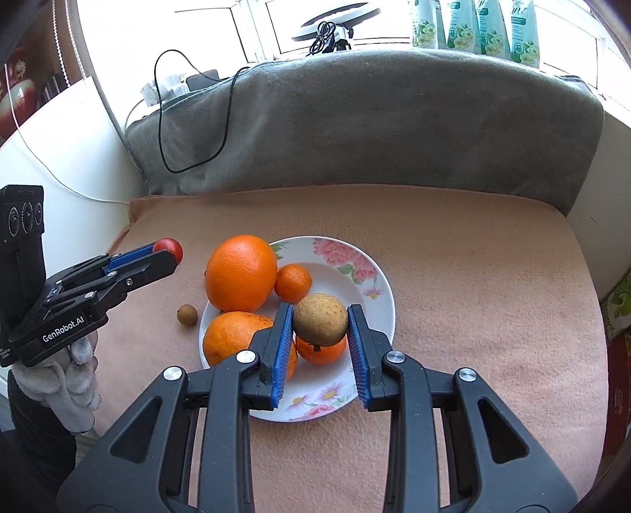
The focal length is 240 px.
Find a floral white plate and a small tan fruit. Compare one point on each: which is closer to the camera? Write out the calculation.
Floral white plate: at (342, 271), depth ≈ 22.9 cm
Small tan fruit: at (320, 319), depth ≈ 10.7 cm
Compare the depths: 10.7 < 22.9
Answer: small tan fruit
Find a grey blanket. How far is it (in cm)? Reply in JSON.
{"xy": [439, 118], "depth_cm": 21.3}
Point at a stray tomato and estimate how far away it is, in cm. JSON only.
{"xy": [169, 244], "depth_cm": 15.6}
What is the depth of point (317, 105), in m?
0.238
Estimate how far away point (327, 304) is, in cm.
11.3
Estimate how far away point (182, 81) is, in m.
0.321
